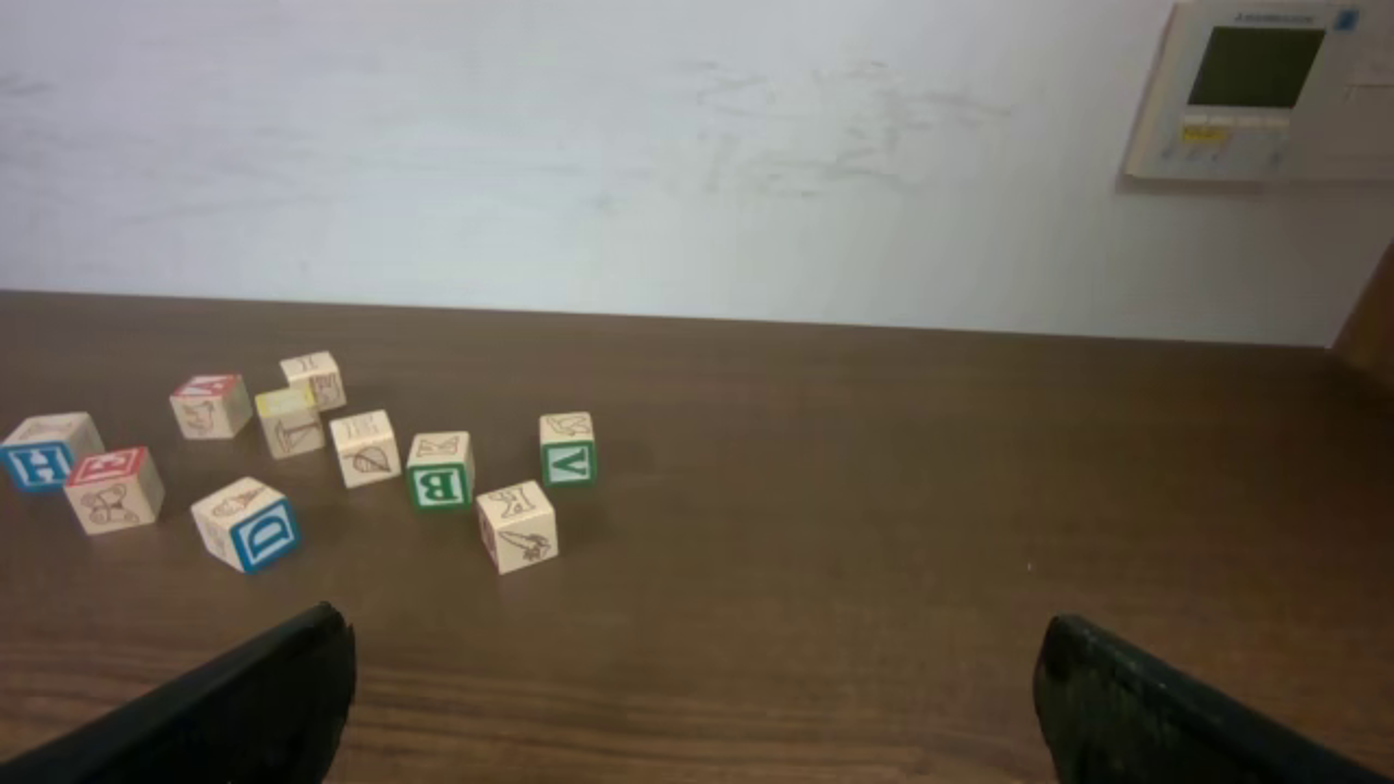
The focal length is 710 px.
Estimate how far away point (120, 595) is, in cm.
32.4
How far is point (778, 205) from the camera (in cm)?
58.0
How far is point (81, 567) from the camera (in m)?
0.340
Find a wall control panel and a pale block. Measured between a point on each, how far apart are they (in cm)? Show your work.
Wall control panel: at (1262, 88), depth ≈ 52.0 cm
Pale block: at (517, 525), depth ≈ 33.7 cm
Gap in the image plane ≈ 58.4 cm
Depth gap = 52.0 - 33.7 = 18.3 cm
Distance = sqrt(gap in the image plane^2 + depth gap^2) = sqrt(58.4^2 + 18.3^2) = 61.2 cm
